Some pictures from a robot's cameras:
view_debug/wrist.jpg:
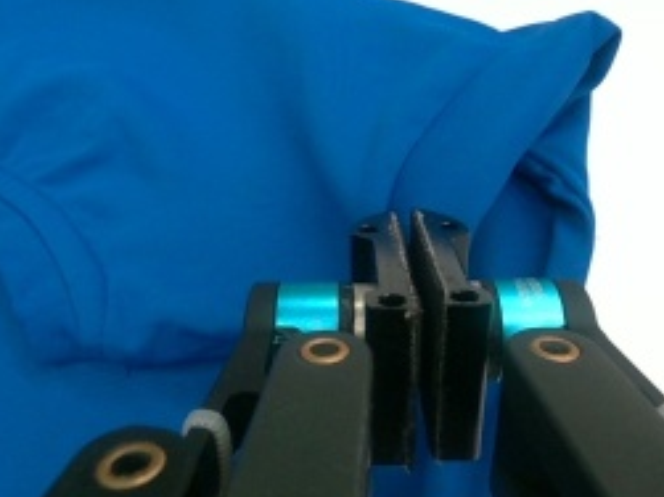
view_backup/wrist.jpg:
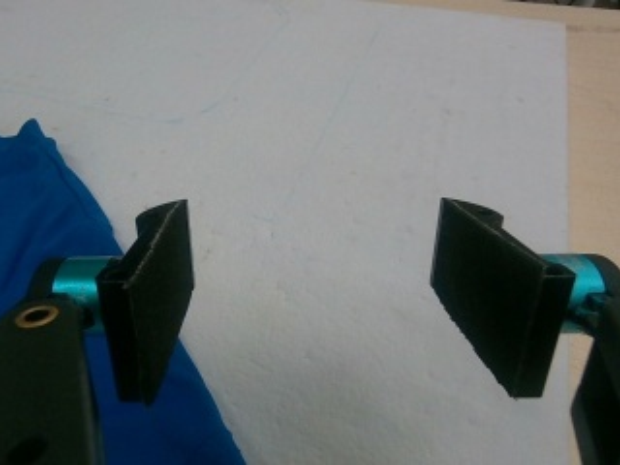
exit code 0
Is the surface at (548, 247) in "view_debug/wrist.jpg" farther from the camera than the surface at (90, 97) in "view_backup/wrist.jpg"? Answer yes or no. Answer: no
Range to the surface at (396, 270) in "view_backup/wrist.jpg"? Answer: about 17.9 centimeters
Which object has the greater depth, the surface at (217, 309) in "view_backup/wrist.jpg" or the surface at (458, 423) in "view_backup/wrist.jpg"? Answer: the surface at (217, 309) in "view_backup/wrist.jpg"
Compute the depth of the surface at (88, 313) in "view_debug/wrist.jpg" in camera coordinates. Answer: about 13.3 centimeters
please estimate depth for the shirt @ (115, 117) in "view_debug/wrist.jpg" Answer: about 17.4 centimeters
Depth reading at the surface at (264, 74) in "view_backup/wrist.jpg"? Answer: about 28.1 centimeters
